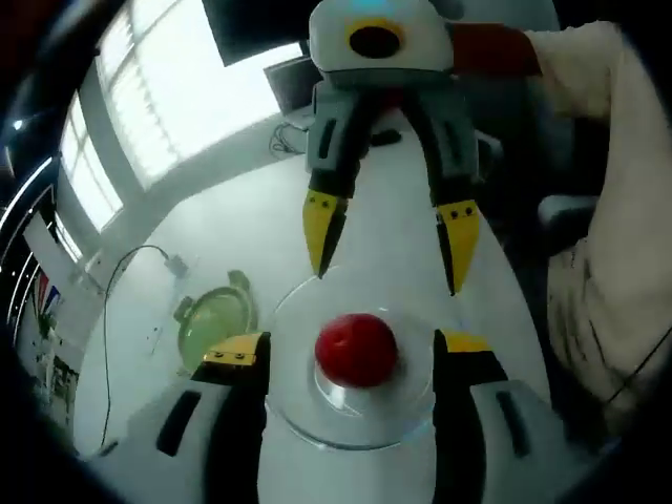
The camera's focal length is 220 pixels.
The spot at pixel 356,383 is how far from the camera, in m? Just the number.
0.146
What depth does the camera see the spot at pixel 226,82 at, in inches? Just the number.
35.2
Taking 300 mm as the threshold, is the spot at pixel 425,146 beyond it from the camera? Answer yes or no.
no
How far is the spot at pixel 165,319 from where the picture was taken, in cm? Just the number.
30.9
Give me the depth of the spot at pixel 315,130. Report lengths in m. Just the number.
0.134
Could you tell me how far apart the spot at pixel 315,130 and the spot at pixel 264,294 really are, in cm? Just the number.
24.1
